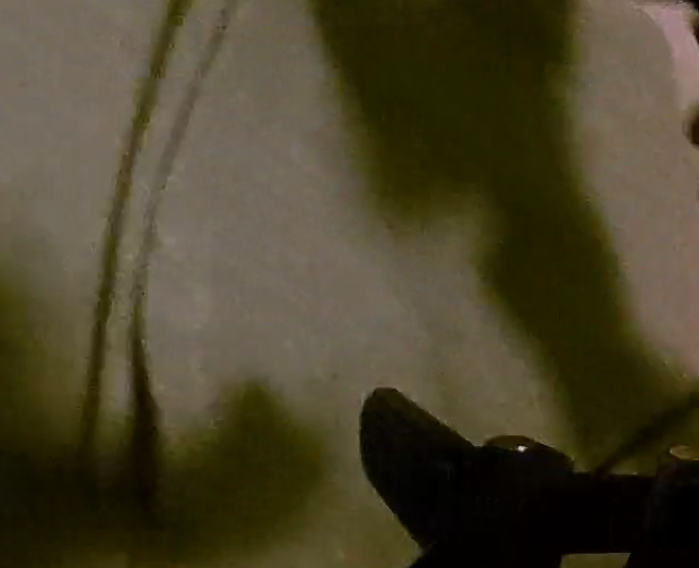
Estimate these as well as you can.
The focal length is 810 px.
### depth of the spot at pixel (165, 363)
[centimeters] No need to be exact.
Roughly 20cm.

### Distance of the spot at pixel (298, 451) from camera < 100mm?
no

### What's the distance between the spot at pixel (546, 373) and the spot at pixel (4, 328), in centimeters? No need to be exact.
They're about 20cm apart.

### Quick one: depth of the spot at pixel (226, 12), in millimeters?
Close to 221mm.

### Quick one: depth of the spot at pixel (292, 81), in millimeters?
234mm or so.

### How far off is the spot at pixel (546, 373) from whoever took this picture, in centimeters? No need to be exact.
I'd say 29cm.

